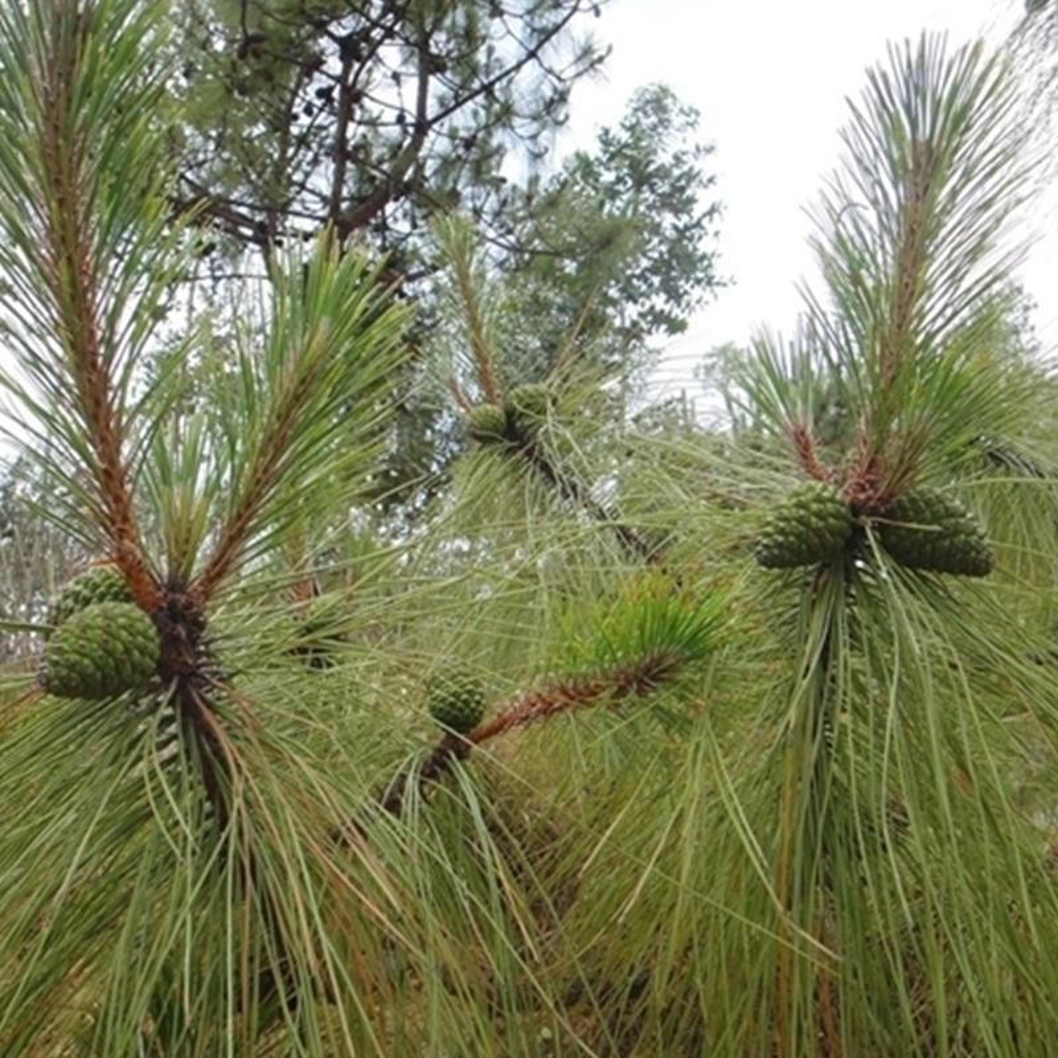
How far into the scene is the pine branch at (524, 716), counting from the camera?
The depth is 1.30 m.
How far into the scene is the green pine cone at (101, 652), counting from the camera?
The depth is 1.04 m.
How far into the scene is the cluster of green pine cones at (898, 532), counting from the camera?
The depth is 1.23 m.
How far into the scene is the surface at (245, 710), counting from the camera?
The depth is 1.13 m.
